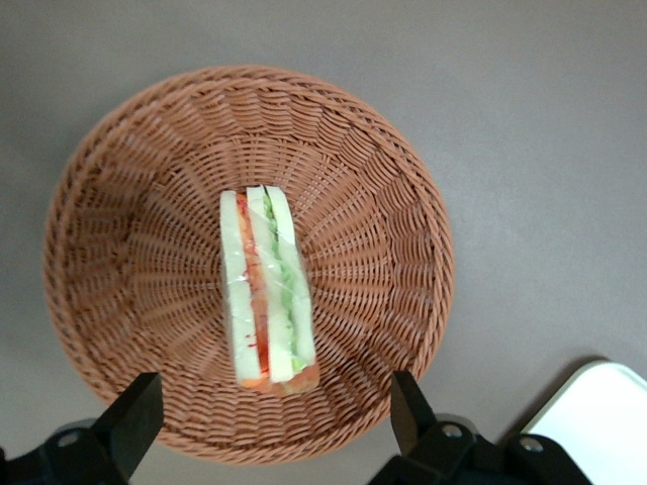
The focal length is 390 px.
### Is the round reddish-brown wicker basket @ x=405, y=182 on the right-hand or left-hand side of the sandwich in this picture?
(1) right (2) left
1

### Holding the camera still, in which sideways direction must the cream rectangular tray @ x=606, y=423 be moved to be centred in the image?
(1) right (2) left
2

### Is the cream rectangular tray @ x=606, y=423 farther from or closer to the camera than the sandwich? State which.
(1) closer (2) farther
2

